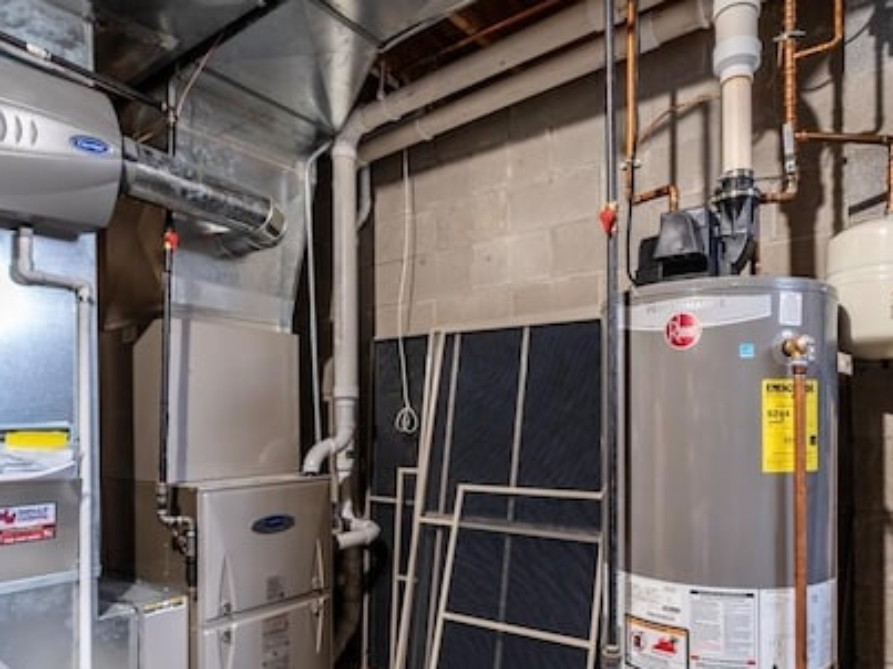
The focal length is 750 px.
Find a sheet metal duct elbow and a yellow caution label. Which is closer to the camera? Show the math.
Sheet metal duct elbow: pixel (202, 200), depth ≈ 218.4 cm
Yellow caution label: pixel (787, 426), depth ≈ 148.5 cm
Compare the depths: 148.5 < 218.4
Closer to the camera: yellow caution label
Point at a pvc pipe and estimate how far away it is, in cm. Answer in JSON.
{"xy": [83, 512], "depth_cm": 201.9}
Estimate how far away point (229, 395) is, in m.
2.422
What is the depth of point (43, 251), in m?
1.959
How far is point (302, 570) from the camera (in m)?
2.458
